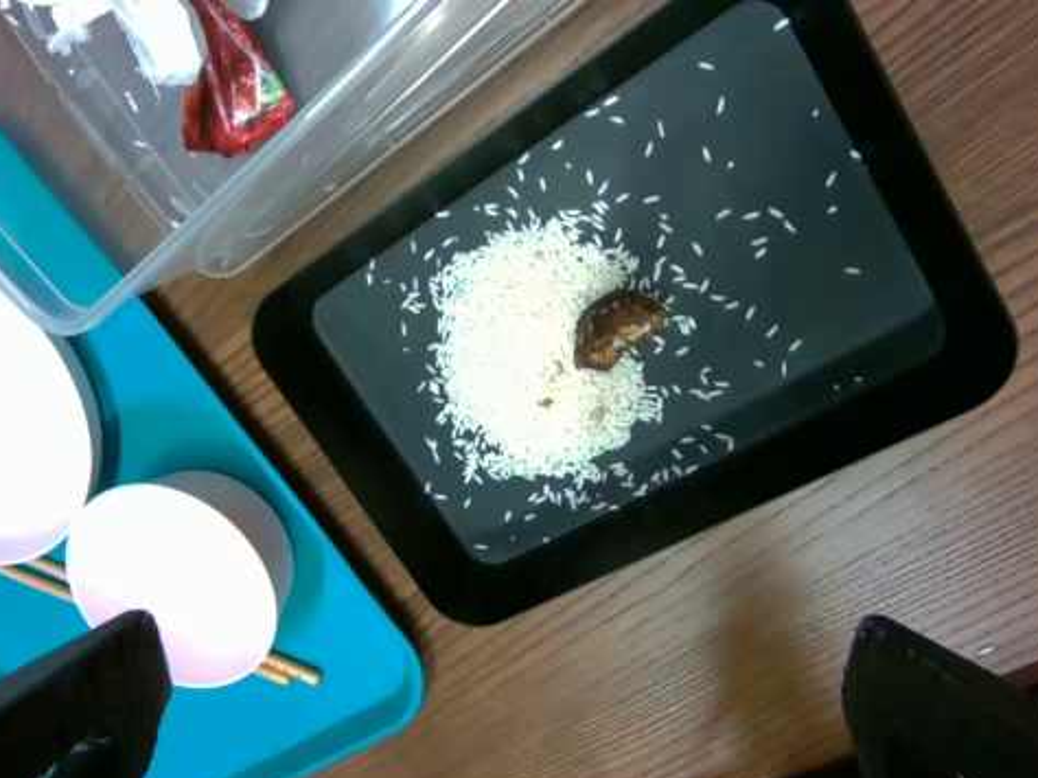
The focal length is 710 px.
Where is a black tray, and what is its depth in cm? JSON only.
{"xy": [870, 288], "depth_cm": 29.6}
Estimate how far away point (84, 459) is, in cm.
39.7
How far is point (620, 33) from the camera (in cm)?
28.6
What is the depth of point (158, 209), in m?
0.346
